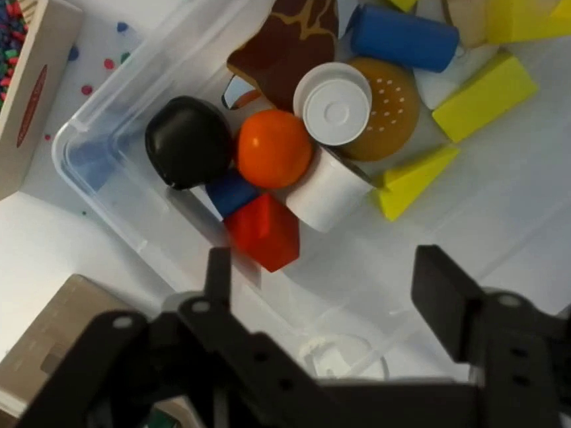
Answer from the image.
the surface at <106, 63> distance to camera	312 mm.
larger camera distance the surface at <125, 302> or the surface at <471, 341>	The surface at <125, 302>.
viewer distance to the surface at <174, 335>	115 mm.
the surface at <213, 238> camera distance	306 mm.
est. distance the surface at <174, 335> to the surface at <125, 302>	265 mm.
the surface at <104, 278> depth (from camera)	353 mm.
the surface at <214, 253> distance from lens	155 mm.
